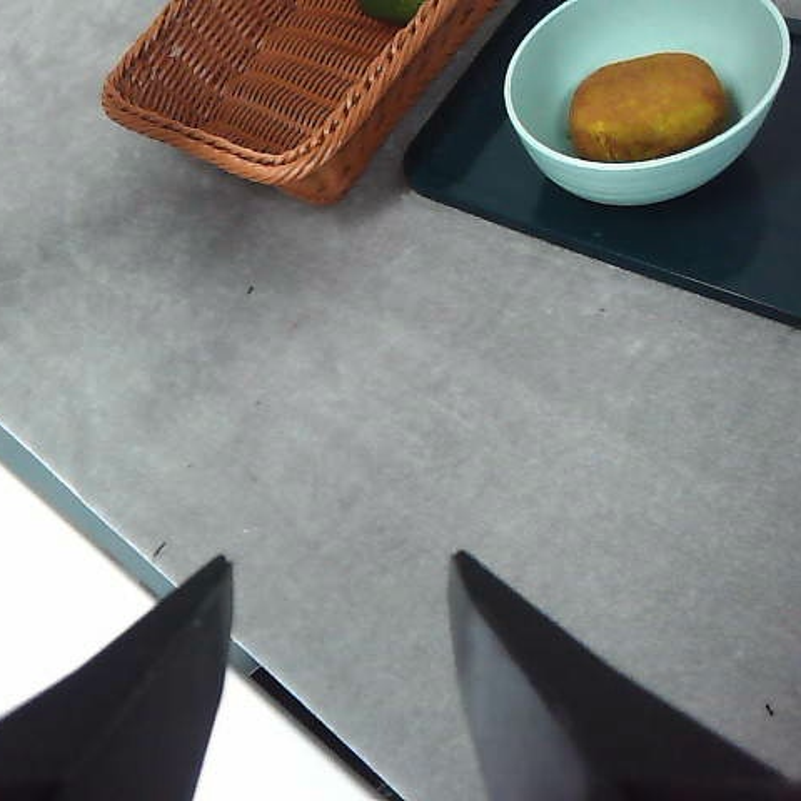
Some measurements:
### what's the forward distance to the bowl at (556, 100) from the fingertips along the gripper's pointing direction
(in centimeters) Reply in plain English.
The gripper's remaining advance to be level with the bowl at (556, 100) is 31.1 cm.

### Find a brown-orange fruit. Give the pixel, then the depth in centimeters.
(649, 104), 34.1 cm

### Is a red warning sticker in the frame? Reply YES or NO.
NO

